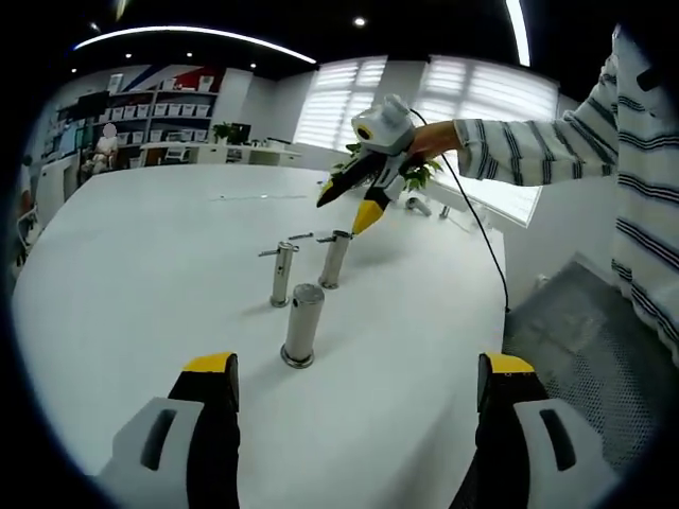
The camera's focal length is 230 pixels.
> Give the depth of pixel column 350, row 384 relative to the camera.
0.151 m
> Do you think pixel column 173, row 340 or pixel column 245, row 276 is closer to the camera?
pixel column 173, row 340
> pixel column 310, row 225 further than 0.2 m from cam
yep
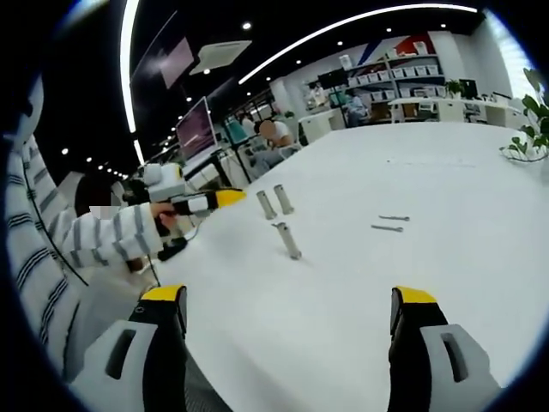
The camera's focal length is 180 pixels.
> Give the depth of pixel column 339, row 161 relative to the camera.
0.554 m
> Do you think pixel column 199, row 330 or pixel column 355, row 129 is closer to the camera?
pixel column 199, row 330
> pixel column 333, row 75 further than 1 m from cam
yep
